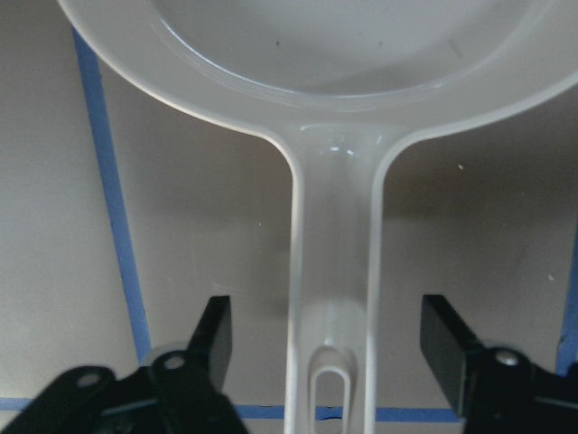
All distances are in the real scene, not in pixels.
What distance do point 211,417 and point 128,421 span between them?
0.107 feet

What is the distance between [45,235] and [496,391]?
233 mm

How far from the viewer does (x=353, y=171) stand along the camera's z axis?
0.17 meters

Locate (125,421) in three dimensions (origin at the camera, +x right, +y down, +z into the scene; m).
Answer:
(-0.039, 0.047, 0.097)

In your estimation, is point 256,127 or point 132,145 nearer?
point 256,127

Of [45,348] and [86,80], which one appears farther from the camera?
[45,348]

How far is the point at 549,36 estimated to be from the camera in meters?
0.17

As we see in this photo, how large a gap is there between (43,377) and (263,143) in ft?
0.66

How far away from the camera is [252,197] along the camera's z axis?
0.22 m

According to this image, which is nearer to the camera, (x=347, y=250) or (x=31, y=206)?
(x=347, y=250)

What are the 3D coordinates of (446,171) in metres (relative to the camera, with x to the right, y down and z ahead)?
(0.073, -0.021, 0.205)

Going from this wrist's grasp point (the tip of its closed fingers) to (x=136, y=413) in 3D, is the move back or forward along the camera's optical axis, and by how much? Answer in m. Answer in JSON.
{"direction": "back", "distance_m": 0.062}

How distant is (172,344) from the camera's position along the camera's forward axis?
23.5 centimetres

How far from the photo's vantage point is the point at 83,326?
247 millimetres

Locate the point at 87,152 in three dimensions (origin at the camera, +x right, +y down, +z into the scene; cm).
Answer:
(-10.7, -3.2, 21.7)

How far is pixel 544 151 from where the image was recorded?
19.8 cm

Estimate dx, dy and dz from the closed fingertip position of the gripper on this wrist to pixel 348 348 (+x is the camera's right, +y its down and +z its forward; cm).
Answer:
(0.9, 1.4, 0.9)

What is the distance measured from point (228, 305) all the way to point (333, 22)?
0.13m

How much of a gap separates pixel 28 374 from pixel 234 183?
0.598 ft

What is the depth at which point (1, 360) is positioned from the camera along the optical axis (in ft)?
0.85

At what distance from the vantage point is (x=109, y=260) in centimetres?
23.3

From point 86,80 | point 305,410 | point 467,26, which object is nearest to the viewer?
point 305,410

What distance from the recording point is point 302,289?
6.72 inches

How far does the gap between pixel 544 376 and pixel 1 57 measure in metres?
0.26

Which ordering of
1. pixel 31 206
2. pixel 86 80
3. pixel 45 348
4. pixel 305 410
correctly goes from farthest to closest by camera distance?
pixel 45 348 > pixel 31 206 > pixel 86 80 > pixel 305 410

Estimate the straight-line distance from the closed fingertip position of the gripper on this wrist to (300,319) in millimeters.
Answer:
15

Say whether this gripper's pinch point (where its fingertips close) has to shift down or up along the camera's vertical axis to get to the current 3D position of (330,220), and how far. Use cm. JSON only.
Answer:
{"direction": "up", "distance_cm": 3.7}
